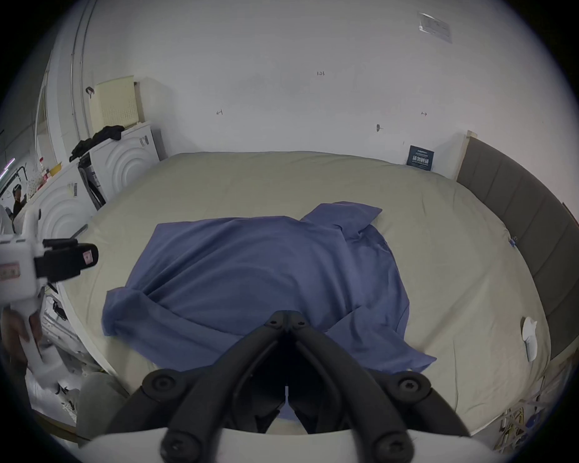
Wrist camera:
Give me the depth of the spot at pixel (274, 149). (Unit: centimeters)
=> 105.4 cm.
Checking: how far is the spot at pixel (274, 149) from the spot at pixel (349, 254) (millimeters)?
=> 937 mm.
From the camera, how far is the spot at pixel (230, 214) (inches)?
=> 18.8 in.
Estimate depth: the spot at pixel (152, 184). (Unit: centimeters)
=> 71.5 cm.
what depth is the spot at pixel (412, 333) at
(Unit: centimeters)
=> 22.2 cm.
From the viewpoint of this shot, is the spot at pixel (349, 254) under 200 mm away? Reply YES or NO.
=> NO.
